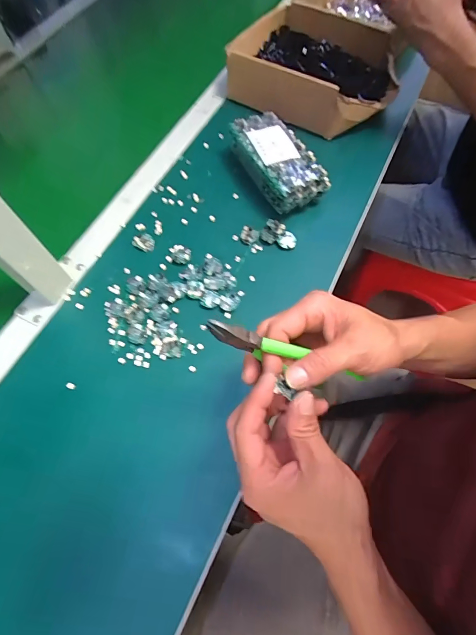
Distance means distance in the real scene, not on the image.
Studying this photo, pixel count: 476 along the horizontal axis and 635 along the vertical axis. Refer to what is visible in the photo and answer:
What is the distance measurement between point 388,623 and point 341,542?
6.4cm

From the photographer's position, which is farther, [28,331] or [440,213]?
[440,213]

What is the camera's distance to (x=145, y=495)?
36.0cm

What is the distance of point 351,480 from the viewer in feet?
0.814

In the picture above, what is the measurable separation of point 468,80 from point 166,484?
0.617 metres

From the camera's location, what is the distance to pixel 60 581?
1.104 ft

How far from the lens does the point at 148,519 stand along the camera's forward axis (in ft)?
1.159

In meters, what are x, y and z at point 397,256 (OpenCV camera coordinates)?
(0.324, -0.124, 0.709)

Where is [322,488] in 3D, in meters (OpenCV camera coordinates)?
(0.058, 0.116, 0.239)

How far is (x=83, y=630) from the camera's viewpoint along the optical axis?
1.049 feet

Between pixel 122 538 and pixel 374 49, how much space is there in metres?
0.809

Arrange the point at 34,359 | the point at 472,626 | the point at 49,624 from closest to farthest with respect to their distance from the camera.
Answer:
the point at 472,626
the point at 49,624
the point at 34,359

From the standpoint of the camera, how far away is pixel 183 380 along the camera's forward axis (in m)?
0.394

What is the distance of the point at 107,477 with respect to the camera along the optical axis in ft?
1.203

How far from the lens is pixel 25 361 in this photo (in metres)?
0.407

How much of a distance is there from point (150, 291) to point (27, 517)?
0.884ft

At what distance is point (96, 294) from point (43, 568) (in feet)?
0.961

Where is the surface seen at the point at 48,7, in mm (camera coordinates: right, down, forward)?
(-423, -690, 779)

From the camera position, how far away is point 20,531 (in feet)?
1.141

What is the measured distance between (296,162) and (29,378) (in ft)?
1.374

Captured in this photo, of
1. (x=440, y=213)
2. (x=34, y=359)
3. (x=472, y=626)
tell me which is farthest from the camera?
(x=440, y=213)

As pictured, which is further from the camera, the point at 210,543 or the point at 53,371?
the point at 53,371

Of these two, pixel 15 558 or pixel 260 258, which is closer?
pixel 15 558
